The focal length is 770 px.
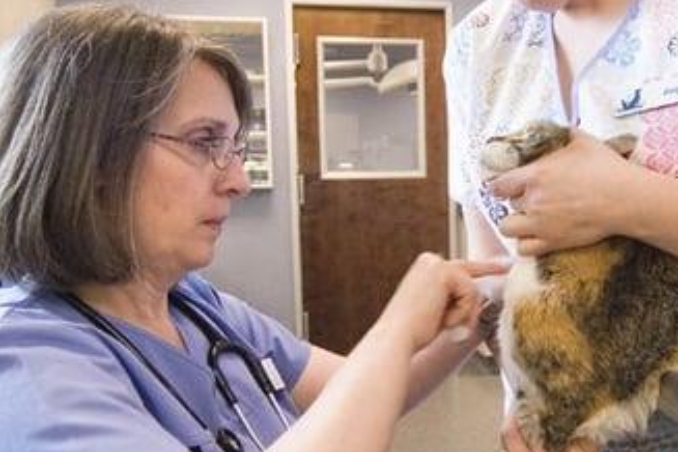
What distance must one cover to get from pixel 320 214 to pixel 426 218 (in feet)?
2.00

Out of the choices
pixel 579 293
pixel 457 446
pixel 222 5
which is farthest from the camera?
pixel 222 5

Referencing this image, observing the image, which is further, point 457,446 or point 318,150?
point 318,150

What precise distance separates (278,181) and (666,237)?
381cm

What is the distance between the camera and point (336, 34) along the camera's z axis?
14.4ft

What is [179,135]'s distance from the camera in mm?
819

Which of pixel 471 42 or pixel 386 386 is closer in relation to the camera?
pixel 386 386

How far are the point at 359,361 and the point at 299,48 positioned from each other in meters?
3.83

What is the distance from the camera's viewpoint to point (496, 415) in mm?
3435

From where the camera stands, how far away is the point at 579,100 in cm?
78

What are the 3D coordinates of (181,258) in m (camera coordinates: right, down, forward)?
(-0.17, 0.03, 0.85)

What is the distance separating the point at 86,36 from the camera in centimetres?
80

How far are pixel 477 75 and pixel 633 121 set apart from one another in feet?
0.73

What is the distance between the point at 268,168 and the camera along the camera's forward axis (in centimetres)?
431

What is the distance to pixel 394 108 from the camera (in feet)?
14.5

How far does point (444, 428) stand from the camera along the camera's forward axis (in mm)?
3318

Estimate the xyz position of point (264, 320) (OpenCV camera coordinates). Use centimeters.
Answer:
(-10, 13, 110)

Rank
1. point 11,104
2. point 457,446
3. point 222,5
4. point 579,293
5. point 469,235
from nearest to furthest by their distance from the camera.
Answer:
point 579,293 < point 11,104 < point 469,235 < point 457,446 < point 222,5

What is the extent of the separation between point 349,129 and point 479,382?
1588mm

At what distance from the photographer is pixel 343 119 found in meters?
4.42

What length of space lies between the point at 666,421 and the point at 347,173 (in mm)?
3710

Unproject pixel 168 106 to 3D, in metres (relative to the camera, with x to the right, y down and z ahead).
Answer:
(-0.17, -0.12, 0.81)

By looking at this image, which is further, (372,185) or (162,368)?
(372,185)
